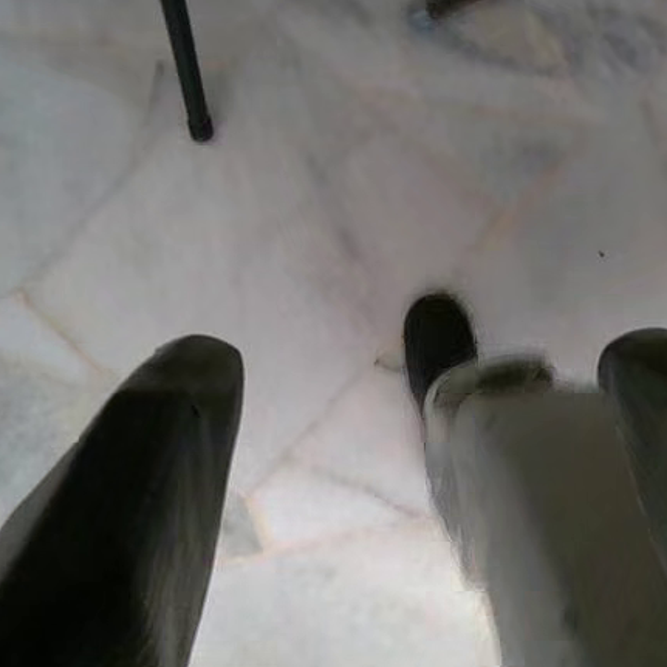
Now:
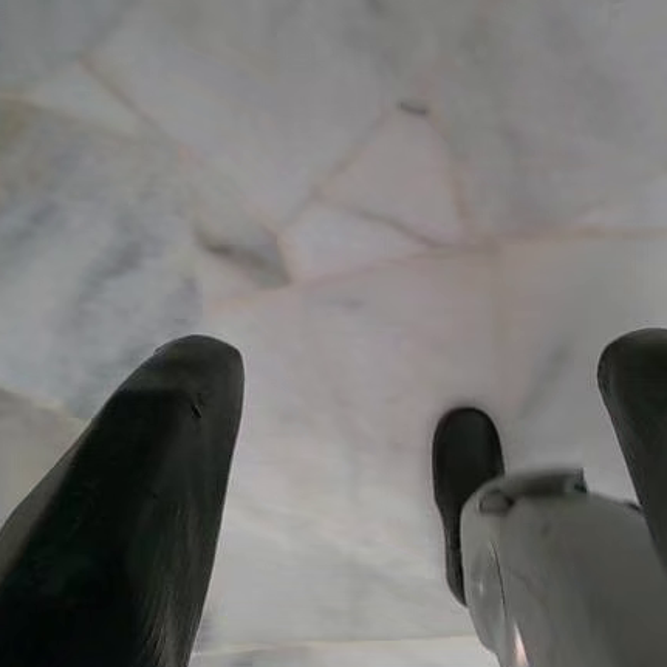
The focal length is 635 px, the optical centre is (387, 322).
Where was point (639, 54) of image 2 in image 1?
[626, 313]
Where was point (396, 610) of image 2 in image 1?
out of view
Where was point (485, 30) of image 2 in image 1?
[465, 282]
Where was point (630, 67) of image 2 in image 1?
[616, 326]
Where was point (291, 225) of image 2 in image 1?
[260, 488]
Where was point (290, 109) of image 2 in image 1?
[256, 362]
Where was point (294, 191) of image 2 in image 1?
[263, 451]
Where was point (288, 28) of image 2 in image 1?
[252, 272]
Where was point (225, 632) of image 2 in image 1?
out of view
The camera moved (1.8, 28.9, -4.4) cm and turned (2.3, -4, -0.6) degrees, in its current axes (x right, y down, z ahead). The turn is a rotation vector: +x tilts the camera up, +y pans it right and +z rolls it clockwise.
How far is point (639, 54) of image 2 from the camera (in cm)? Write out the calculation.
Match in image 1: (626, 313)
Lens distortion: small
Corrected for the turn = (626, 313) rotated by (-2.3, 4, 0.6) degrees = (678, 341)
Shift in y = 341 - 54 = 287 px
Pixels from centre = 341 - 322 = 19 px
Depth = (focal length · move down - pixels from centre · move ahead) / shift = (635 · 28.9 - 19 · (-4.4)) / 287 = (18351.5 - (-83.6)) / 287 = 18435.1 / 287 = 64.2 cm
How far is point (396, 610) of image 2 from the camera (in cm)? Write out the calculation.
Match in image 1: out of view, so can't triangulate
Estimated depth ≈ 64.9 cm
